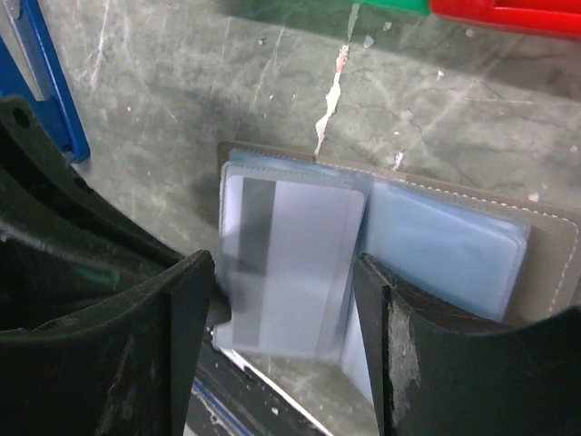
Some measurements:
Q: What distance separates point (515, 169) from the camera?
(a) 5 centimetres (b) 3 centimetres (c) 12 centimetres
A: c
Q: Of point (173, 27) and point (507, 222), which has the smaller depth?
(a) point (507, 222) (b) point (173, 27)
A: a
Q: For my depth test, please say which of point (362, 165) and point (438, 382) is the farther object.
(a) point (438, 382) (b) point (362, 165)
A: b
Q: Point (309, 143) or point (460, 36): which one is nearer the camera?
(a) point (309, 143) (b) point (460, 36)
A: b
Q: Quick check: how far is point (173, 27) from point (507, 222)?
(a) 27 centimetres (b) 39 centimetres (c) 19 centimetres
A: c
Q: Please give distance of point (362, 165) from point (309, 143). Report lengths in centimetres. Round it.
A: 3 centimetres.
